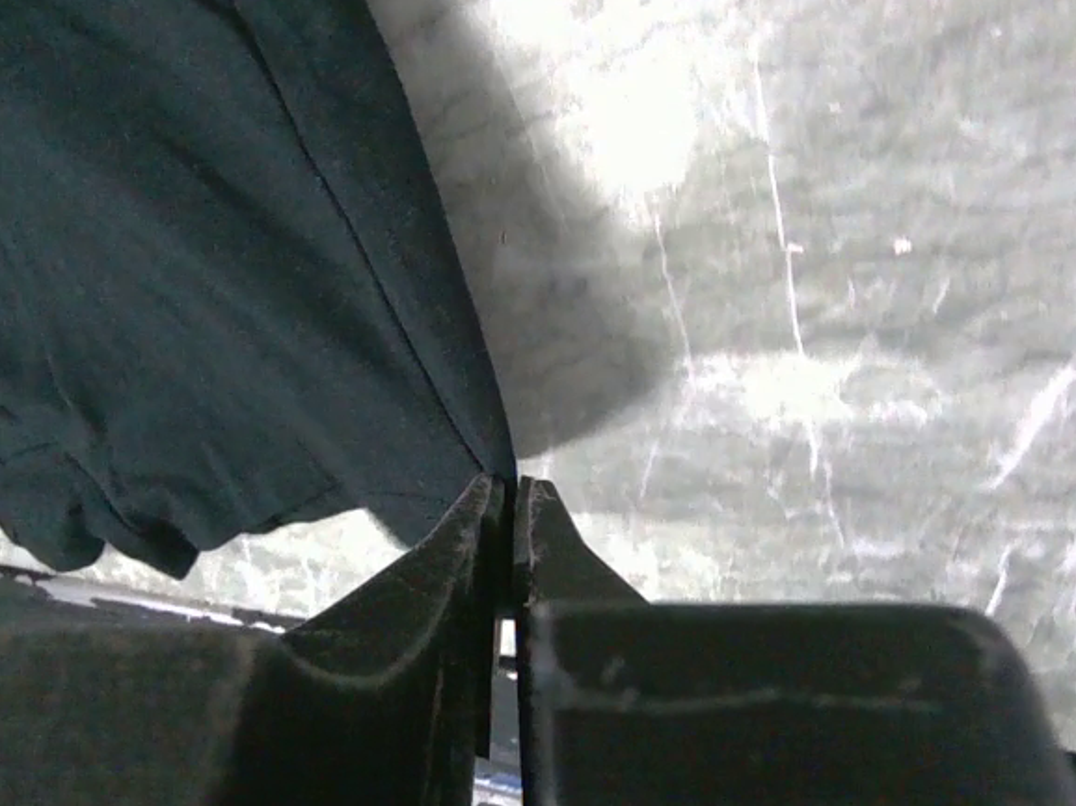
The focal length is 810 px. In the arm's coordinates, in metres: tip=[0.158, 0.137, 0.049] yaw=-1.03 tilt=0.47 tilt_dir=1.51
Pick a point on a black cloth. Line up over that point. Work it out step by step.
Black cloth: pixel (112, 332)
Spot straight below the gripper: (592, 376)
Error right in the picture ≈ -0.139 m
Error up in the picture ≈ -0.016 m (as if seen from straight overhead; perspective puts the point's pixel above the landing spot)
Picture right, in the arm's axes = (cos(yaw), sin(yaw)) = (cos(-1.03), sin(-1.03)) = (0.515, -0.857)
Picture up, in the arm's axes = (-sin(yaw), cos(yaw)) = (0.857, 0.515)
Move = error right · picture right + error up · picture up = -0.139 · (0.515, -0.857) + (-0.016) · (0.857, 0.515) = (-0.085, 0.111) m
Goal = tip + move = (0.158, 0.137) + (-0.085, 0.111) = (0.073, 0.248) m
Distance to move = √((-0.085)² + 0.111²) = 0.140 m
Lined up before moving (within 0.02 m)? 0.140 ≥ 0.02, so no
